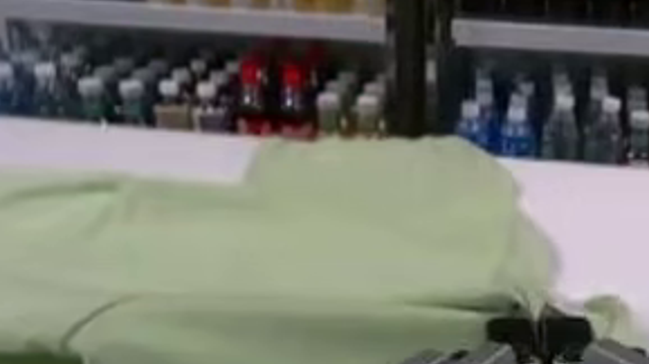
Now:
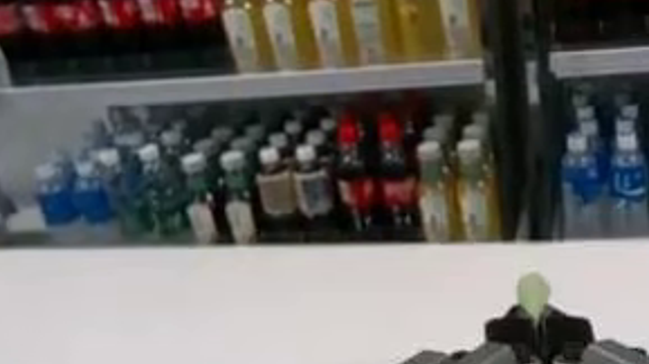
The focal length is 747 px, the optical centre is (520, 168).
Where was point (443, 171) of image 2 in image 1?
[341, 122]
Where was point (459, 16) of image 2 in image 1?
out of view
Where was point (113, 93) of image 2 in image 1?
[12, 5]
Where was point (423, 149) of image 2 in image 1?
[323, 99]
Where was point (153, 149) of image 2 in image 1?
[50, 68]
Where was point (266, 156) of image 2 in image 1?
[166, 88]
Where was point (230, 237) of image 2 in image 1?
hidden
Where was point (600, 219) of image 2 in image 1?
hidden
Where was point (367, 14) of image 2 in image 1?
out of view
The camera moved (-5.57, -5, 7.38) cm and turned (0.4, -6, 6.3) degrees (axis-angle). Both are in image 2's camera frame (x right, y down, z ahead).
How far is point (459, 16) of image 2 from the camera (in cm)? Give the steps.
Same point in image 1: out of view, so can't triangulate
Depth by eye ≈ 119.3 cm
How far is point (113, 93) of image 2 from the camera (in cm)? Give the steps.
Same point in image 1: (12, 5)
Lens distortion: small
Without the rotation = (12, 5) rotated by (-0.4, 6, -6.3) degrees = (106, 69)
Parallax in y = 69 - 93 = -24 px
Pixels from centre = 69 - 168 = -99 px
Depth = (focal length * move down - pixels from centre * move ahead) / parallax = (747 * (-5) - (-99) * 7.38) / (-24) = (-3735 - (-730.62)) / (-24) = -3004.38 / (-24) = 125.2 cm
